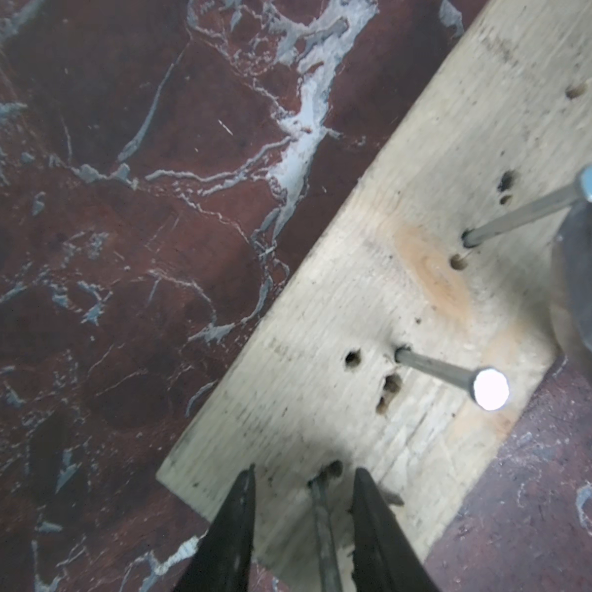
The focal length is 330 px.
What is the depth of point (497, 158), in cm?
10.5
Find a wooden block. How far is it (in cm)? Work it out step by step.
Position in the image: (375, 292)
Edges: (337, 215), (550, 363)
Span in pixels = √((550 − 337)² + (363 − 215)²) = 259 px
Physical span ≈ 7.9 cm
Depth = focal length × physical span ÷ span in pixels = 330 × 7.9 ÷ 259 = 10.1 cm
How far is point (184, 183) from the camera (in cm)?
14.2
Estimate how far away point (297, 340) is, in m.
0.101
